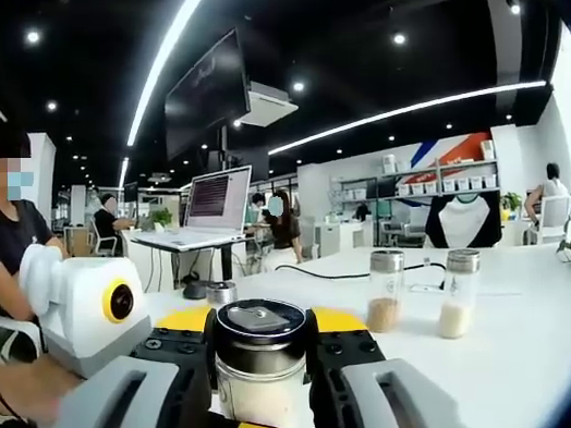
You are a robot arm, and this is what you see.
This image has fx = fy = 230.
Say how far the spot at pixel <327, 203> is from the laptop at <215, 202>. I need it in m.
5.20

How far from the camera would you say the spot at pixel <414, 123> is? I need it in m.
4.20

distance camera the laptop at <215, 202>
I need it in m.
0.83

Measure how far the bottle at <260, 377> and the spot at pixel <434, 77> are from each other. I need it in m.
4.08

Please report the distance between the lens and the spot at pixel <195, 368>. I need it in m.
0.06

